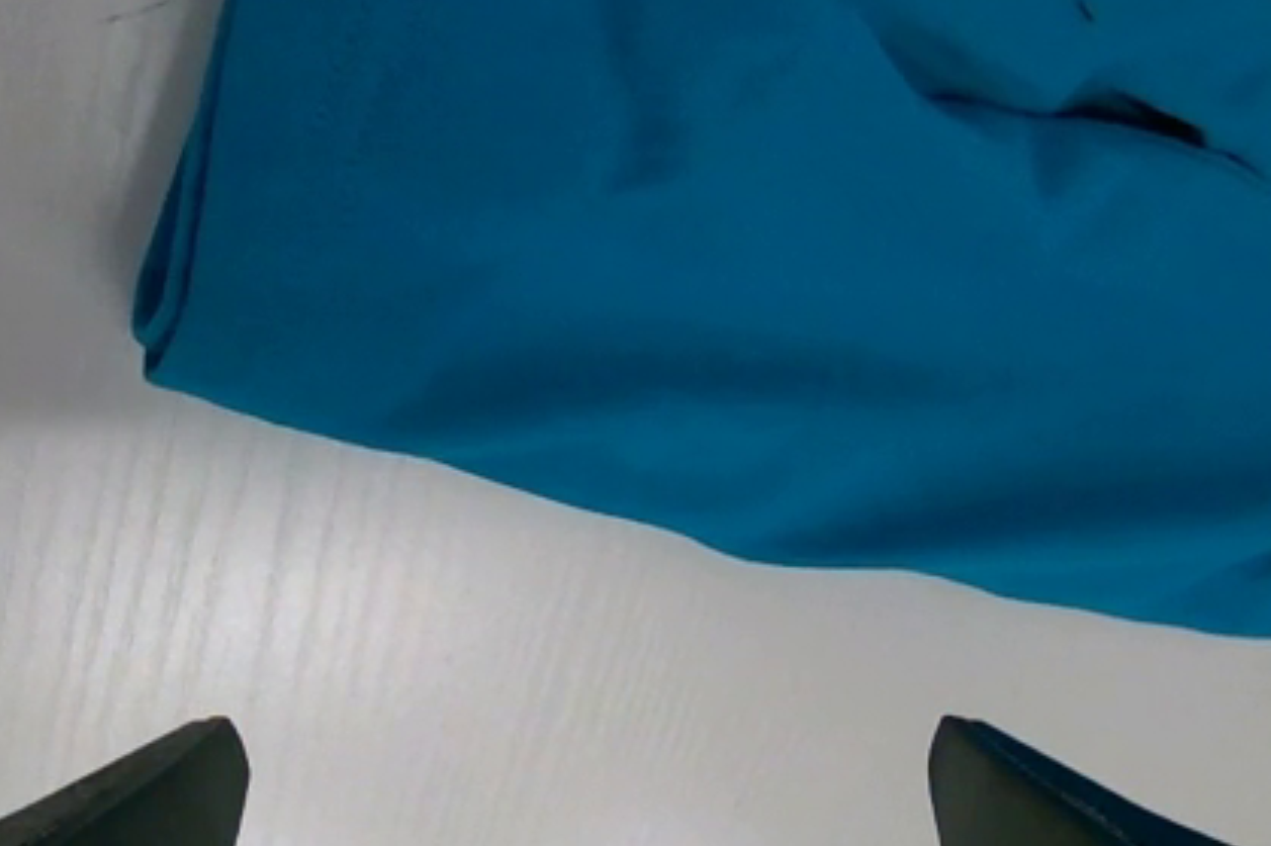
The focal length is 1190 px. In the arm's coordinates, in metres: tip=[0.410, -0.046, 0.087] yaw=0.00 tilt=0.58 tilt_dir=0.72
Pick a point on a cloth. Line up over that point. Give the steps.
Cloth: at (1029, 228)
Spot straight below the gripper: (394, 510)
Error right in the image ≈ 0.117 m
Error up in the image ≈ 0.042 m
Image right, in the arm's axes = (cos(yaw), sin(yaw)) = (cos(0.00), sin(0.00)) = (1.000, 0.000)
Image up, in the arm's axes = (-sin(yaw), cos(yaw)) = (0.000, 1.000)
Move = error right * image right + error up * image up = 0.117 * (1.000, 0.000) + 0.042 * (0.000, 1.000) = (0.117, 0.042) m
Goal = tip + move = (0.410, -0.046) + (0.117, 0.042) = (0.527, -0.004) m
Length of the move = sqrt(0.117^2 + 0.042^2) = 0.124 m
Lined up before moving (within 0.02 m)? 0.124 >= 0.02, so no
